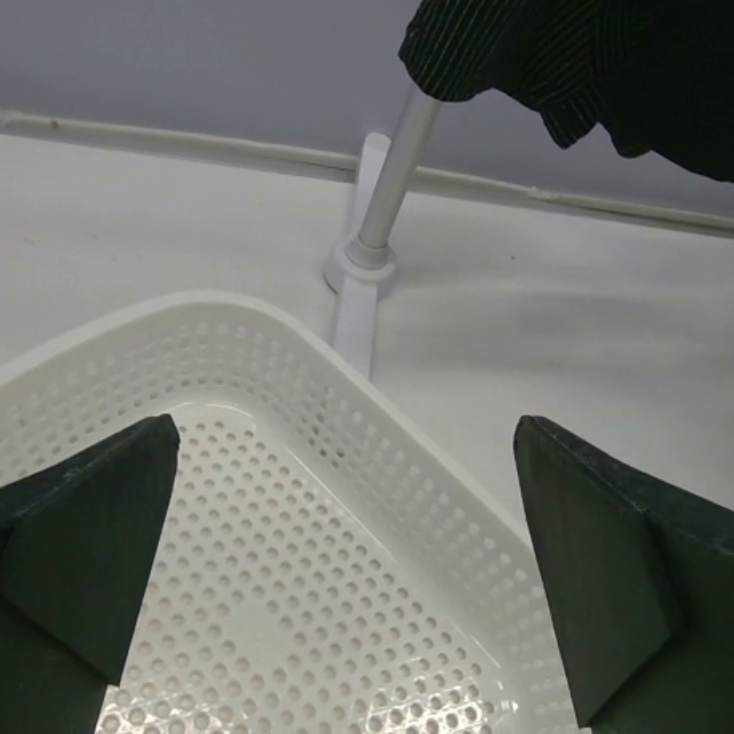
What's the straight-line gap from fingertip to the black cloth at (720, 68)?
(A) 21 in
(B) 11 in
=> (B)
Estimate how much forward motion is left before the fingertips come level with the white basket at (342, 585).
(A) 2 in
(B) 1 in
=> (A)
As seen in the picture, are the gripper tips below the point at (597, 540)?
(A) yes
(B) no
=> (B)
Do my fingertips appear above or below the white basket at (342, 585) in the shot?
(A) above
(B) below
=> (A)
